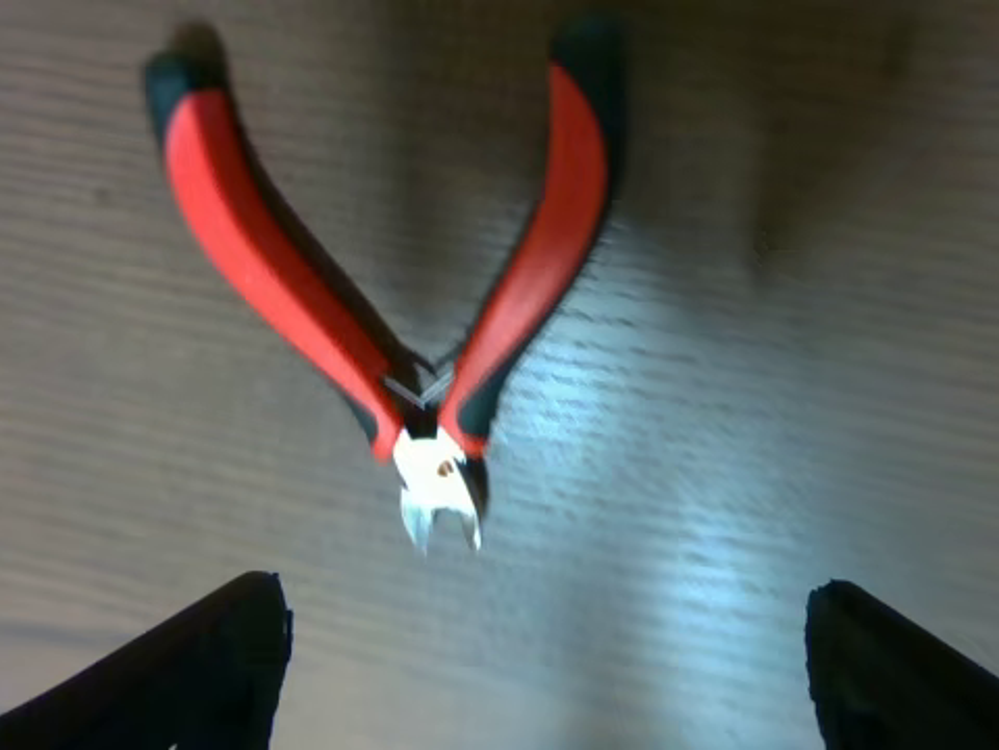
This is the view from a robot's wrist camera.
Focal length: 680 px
Q: Figure out whether the red-and-black tool handle located at column 250, row 251 lies left or right of the hand.
A: left
Q: On which side, left or right, of the fingers is the pliers?
A: left
Q: What forward distance along the approach axis separates the fingertips from the red-and-black tool handle located at column 250, row 251 in cm?
A: about 5.0cm
